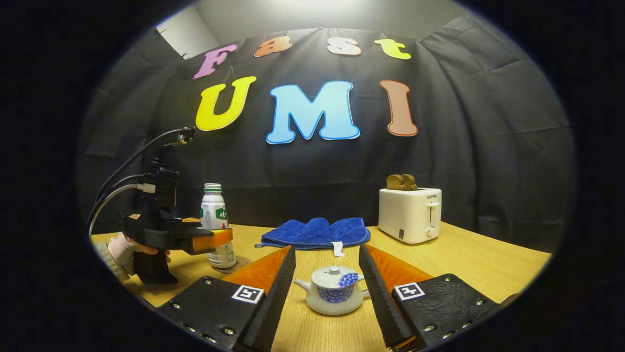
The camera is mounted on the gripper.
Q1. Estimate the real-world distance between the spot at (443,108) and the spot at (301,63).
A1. 799 millimetres

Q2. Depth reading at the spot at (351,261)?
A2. 325 millimetres

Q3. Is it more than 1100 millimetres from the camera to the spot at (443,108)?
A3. No

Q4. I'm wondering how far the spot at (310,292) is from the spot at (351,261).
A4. 184 millimetres

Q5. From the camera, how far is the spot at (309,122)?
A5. 663 millimetres

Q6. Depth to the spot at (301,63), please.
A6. 716 millimetres

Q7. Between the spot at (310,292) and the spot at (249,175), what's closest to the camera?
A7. The spot at (310,292)

